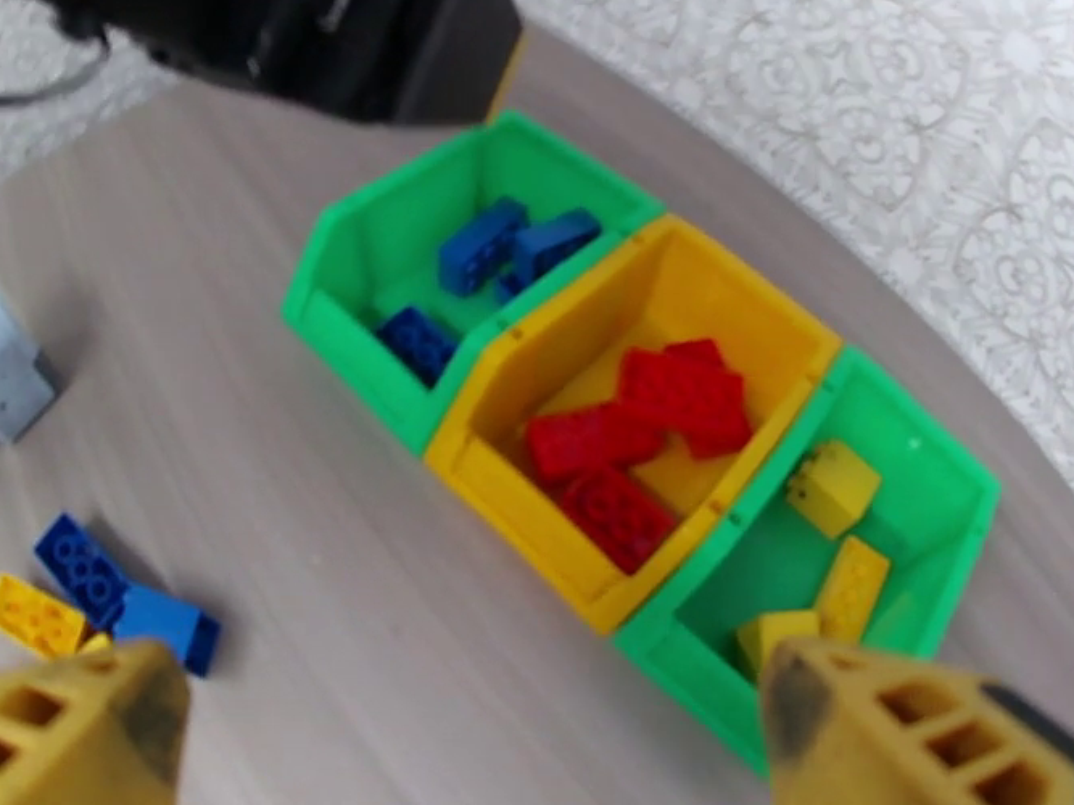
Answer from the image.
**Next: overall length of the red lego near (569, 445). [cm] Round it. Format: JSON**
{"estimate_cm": 6}

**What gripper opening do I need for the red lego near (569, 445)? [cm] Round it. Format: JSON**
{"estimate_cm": 3}

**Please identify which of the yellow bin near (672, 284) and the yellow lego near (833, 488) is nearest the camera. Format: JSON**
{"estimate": "yellow lego"}

